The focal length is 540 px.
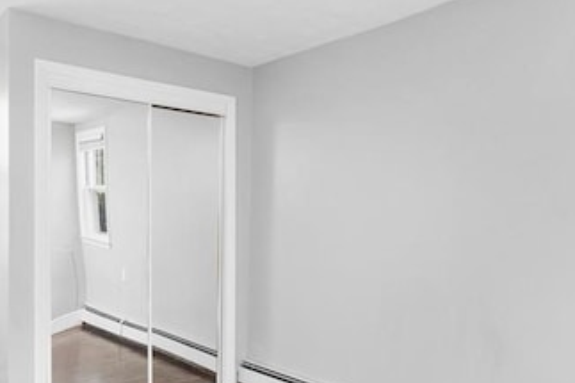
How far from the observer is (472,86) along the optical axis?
2717mm

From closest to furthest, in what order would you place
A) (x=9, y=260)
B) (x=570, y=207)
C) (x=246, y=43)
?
(x=570, y=207) → (x=9, y=260) → (x=246, y=43)

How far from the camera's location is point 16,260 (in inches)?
120

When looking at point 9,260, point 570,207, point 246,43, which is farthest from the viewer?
point 246,43

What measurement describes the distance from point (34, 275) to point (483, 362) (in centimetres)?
250

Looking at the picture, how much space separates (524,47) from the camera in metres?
2.52

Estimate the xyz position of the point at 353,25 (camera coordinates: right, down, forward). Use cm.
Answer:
(40, -97, 325)

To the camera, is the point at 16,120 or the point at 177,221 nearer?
the point at 16,120

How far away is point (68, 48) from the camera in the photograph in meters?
3.27

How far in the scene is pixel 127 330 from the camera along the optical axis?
11.5 ft

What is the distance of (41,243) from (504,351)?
258 cm

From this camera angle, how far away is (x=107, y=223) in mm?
3466

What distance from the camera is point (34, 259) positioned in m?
3.10

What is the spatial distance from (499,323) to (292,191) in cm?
171

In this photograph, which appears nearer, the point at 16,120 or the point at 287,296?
the point at 16,120

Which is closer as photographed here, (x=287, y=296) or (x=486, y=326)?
(x=486, y=326)

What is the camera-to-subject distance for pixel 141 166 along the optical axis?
11.6 ft

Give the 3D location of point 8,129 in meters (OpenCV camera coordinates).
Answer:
(-1.53, -0.33, 3.06)

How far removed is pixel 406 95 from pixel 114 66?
70.9 inches

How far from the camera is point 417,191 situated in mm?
2950

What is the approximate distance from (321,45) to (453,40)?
103 centimetres

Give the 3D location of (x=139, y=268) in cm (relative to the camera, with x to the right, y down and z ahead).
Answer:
(-96, 51, 354)

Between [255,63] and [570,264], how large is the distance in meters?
2.62
